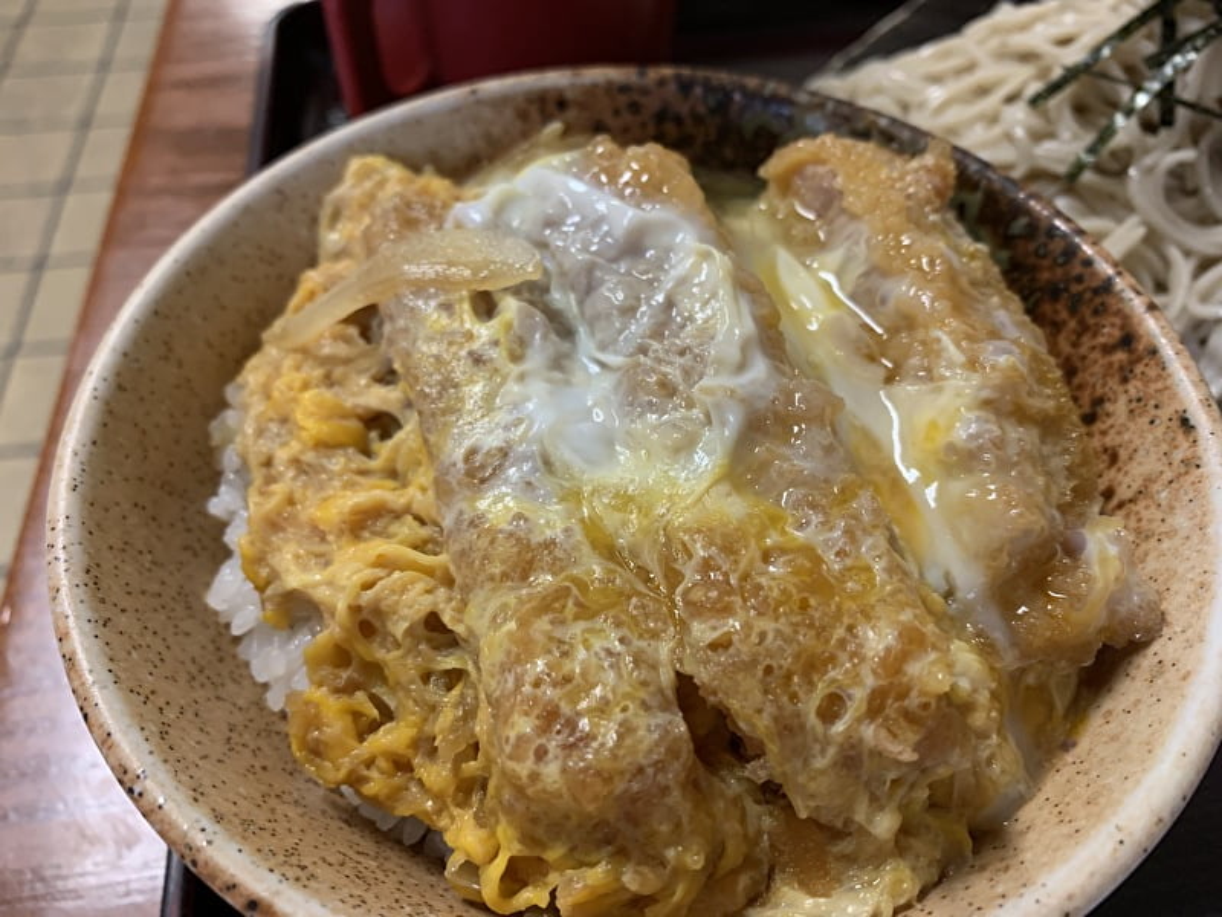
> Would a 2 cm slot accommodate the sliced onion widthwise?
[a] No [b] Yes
[b]
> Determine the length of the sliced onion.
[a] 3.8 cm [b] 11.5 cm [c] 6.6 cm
[a]
